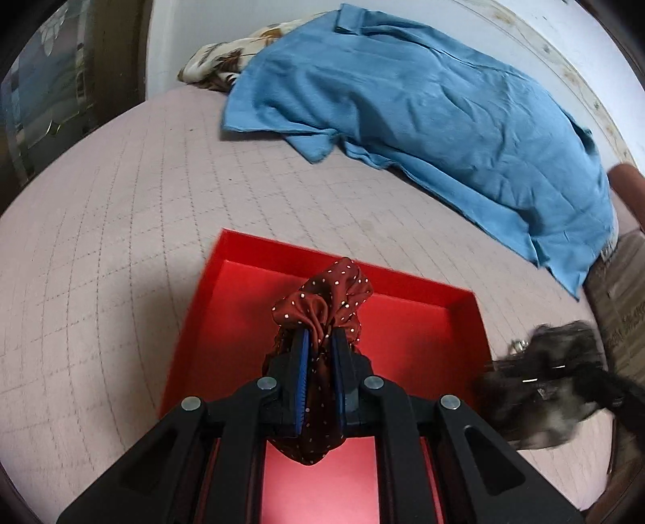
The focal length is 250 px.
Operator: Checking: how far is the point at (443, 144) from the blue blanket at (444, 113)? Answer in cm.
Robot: 5.9
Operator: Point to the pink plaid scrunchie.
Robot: not in view
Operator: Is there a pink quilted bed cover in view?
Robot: yep
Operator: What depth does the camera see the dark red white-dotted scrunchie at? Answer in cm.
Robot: 13.6
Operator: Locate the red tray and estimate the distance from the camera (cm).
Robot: (407, 327), 20.4 cm
